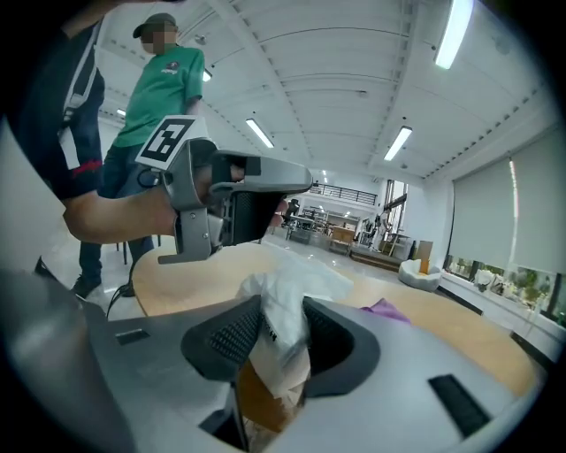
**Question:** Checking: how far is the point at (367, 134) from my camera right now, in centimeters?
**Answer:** 231.9 cm

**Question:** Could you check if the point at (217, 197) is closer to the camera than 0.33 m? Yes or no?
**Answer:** yes

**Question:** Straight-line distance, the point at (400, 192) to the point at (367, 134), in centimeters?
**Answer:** 375.4 cm

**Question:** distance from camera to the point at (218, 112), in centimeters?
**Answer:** 251.0 cm

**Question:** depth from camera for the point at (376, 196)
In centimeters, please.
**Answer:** 456.7 cm

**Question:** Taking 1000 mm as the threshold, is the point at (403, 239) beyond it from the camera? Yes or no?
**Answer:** yes

